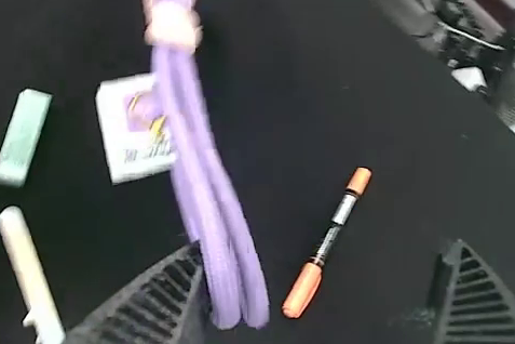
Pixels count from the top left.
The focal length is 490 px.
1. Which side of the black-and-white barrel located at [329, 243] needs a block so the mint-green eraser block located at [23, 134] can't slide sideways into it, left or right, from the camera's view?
left
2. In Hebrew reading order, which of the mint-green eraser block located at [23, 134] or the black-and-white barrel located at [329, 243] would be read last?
the mint-green eraser block
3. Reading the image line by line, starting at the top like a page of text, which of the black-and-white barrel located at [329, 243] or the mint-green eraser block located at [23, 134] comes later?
the black-and-white barrel
